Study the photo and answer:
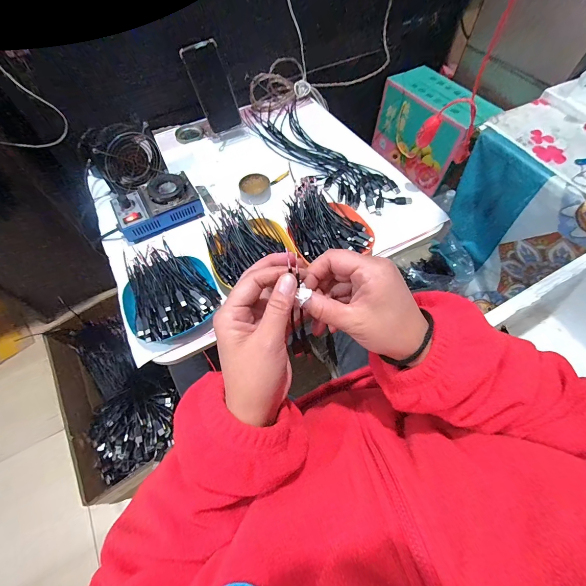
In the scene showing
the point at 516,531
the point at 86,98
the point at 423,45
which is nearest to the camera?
the point at 516,531

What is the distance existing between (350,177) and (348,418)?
47.6 cm

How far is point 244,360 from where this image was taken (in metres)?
0.226

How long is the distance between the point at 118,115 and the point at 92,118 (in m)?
0.056

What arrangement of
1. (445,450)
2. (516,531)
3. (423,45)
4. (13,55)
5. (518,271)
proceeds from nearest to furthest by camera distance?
(516,531) → (445,450) → (13,55) → (518,271) → (423,45)

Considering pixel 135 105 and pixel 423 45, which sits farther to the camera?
pixel 423 45

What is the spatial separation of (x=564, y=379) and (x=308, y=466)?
25.9cm

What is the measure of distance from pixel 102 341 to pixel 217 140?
626mm

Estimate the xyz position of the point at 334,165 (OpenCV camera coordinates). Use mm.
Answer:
(87, -271, 634)

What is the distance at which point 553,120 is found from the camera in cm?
68.4

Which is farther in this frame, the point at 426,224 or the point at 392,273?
the point at 426,224

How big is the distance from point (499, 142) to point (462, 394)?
657 millimetres

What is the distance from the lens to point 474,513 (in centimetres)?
20.6

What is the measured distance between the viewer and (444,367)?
243 millimetres

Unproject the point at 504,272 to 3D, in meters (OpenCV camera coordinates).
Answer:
(0.584, -0.057, 0.827)

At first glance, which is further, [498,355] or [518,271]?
[518,271]

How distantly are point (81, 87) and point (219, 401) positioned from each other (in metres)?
0.740

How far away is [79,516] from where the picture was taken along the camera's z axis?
33.00 inches

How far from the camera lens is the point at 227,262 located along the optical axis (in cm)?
49.8

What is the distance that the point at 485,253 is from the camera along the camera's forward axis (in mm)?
844

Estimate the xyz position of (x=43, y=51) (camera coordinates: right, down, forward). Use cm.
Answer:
(-46.4, -44.9, 55.5)

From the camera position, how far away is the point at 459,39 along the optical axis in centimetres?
89.1

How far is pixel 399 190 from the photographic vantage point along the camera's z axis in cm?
60.8
